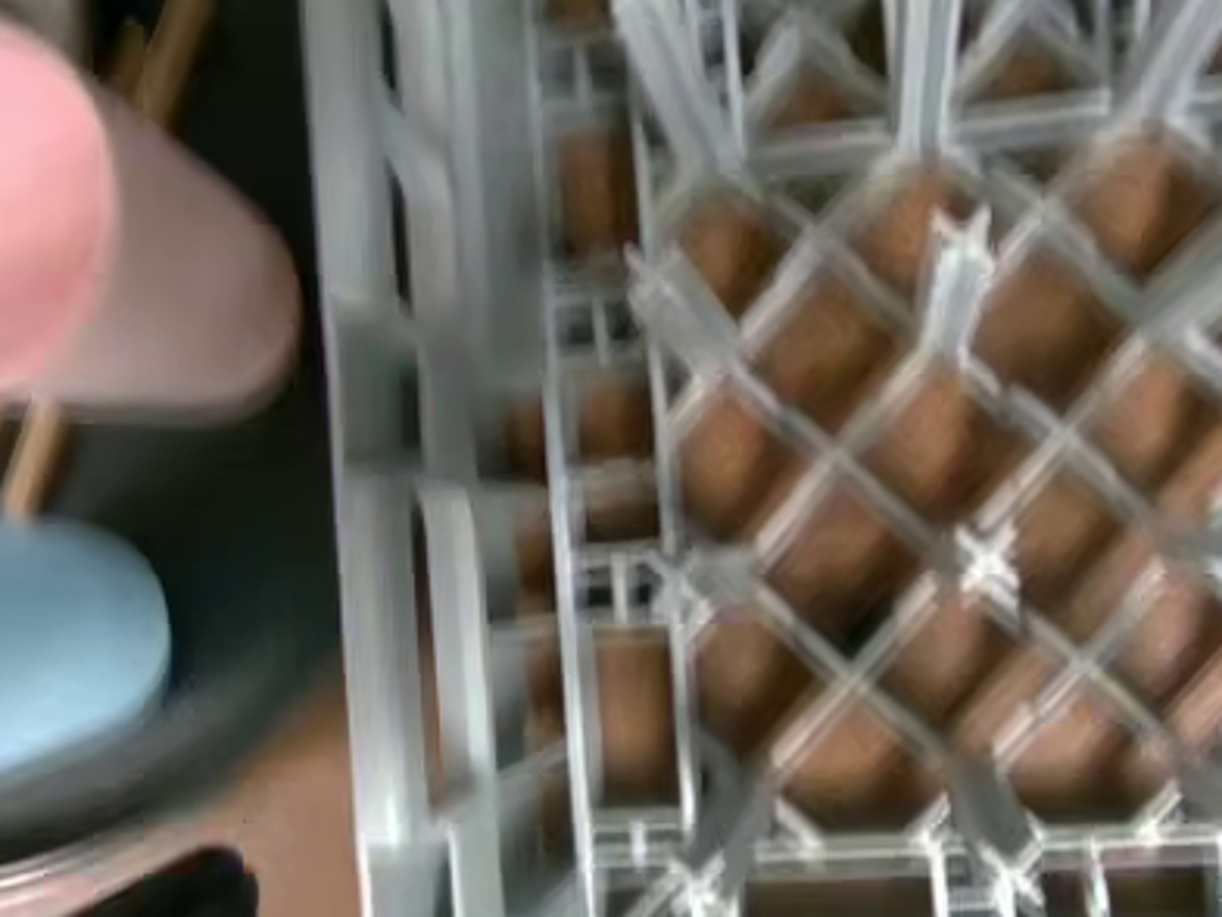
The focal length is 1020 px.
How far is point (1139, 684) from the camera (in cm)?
25.3
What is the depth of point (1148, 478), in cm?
25.2
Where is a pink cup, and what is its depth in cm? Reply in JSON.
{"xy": [32, 257], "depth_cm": 23.3}
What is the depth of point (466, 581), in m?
0.212
